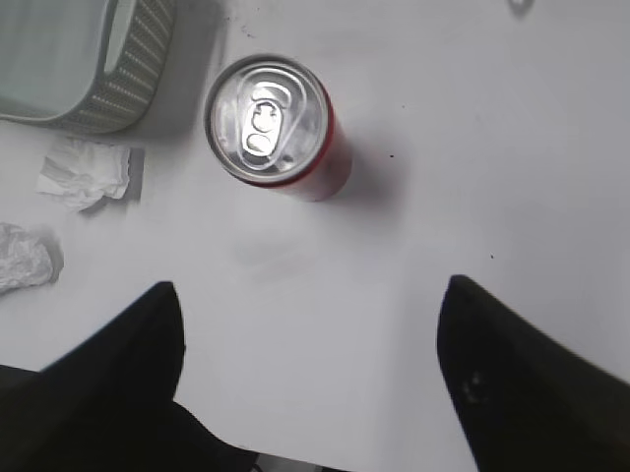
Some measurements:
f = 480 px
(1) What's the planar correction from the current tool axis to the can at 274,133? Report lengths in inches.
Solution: 0.6 in left; 0.8 in up
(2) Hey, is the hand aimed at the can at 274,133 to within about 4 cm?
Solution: yes
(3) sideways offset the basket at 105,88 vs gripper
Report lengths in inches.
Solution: 4.6 in left
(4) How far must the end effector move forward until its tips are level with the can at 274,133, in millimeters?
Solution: 104 mm
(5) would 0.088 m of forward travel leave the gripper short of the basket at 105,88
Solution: yes
